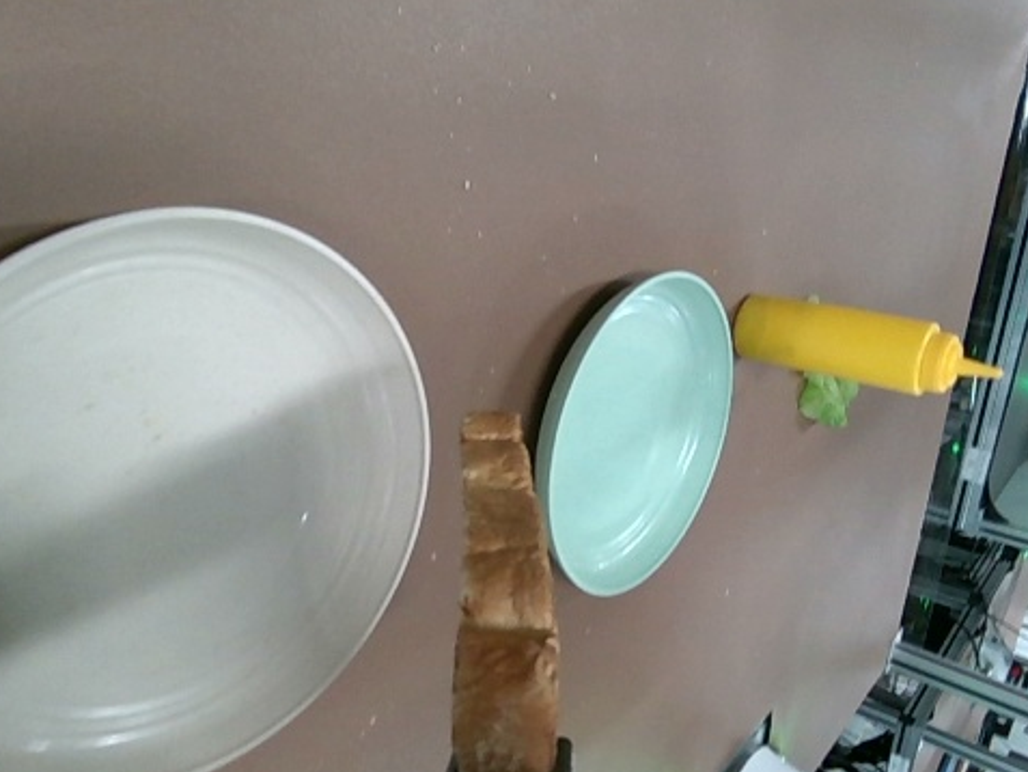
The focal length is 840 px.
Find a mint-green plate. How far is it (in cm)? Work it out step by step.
Location: (634, 421)
Edge pixels: (592, 594), (672, 272)
Apparent size = √((672 - 592)² + (594 - 272)²) = 332 px
Actual size ≈ 20.1 cm
Distance from the camera = focal length · actual size / apparent size = 840 · 20.1 / 332 = 50.9 cm
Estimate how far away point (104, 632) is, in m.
0.274
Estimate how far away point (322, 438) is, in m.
0.334
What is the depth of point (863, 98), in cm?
71.5
